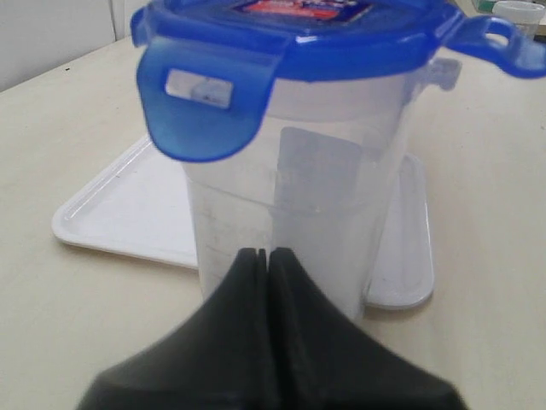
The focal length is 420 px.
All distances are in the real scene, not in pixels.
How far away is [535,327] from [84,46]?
2.240 ft

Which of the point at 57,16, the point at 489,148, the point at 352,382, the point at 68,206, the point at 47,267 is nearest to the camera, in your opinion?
the point at 352,382

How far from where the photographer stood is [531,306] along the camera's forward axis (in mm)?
252

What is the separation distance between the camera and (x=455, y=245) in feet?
0.967

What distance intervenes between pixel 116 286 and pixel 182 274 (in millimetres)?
40

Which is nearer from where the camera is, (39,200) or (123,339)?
(123,339)

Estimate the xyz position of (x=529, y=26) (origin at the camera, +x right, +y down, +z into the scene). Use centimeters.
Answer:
(56.5, -34.8, 92.9)

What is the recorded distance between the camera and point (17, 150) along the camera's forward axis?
0.405m

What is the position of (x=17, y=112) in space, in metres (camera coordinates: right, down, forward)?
(-0.288, -0.083, 0.481)

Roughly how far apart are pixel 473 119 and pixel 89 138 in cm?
41.3

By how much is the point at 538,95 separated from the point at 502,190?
0.258 meters

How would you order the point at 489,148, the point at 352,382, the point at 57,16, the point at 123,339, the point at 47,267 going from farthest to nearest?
1. the point at 57,16
2. the point at 489,148
3. the point at 47,267
4. the point at 123,339
5. the point at 352,382

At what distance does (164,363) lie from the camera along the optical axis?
0.062 metres

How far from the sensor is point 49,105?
49.8 centimetres

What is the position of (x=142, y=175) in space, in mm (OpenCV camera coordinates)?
(-112, -9, 364)

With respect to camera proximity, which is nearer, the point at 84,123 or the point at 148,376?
the point at 148,376

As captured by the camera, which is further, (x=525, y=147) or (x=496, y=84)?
(x=496, y=84)

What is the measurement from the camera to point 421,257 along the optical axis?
0.925 feet

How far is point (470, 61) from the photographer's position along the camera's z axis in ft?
2.112

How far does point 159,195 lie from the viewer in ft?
1.115

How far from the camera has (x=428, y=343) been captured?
0.229 meters

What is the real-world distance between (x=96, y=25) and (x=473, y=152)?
0.593 metres

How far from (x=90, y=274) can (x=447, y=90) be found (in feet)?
1.460
